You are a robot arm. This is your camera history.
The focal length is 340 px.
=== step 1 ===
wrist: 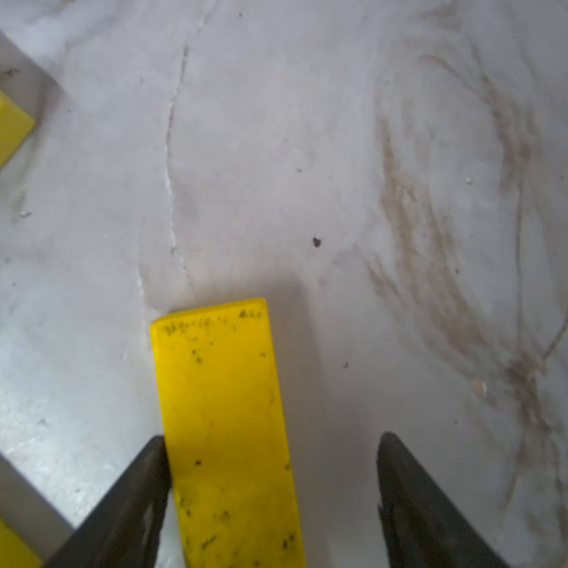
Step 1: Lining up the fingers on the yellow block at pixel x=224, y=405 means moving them 1.3 cm left and 2.0 cm up.
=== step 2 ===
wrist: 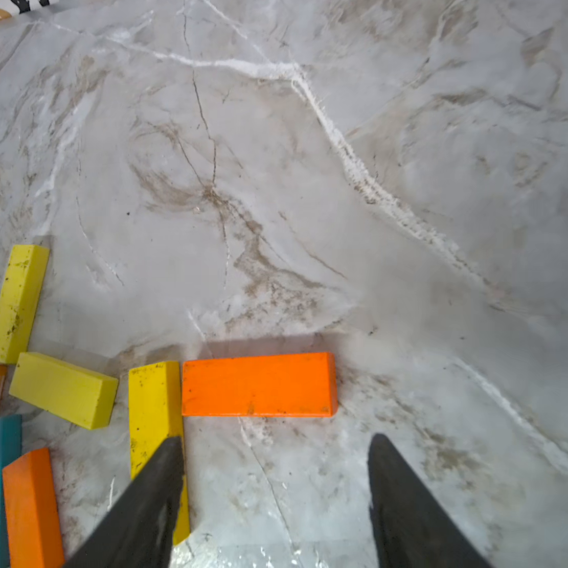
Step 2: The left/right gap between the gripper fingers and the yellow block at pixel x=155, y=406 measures 7.3 cm left.
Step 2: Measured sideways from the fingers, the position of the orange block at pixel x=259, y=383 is 1.0 cm left.
